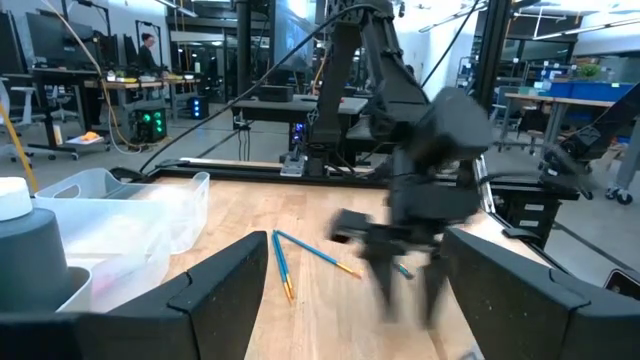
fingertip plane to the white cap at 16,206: 9.9 cm
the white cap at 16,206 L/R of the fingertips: left
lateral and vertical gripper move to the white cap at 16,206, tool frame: left 21.5 cm, down 3.2 cm
